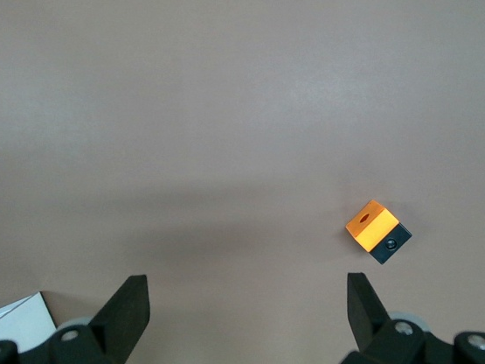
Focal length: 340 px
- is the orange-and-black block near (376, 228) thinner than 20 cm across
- Yes.
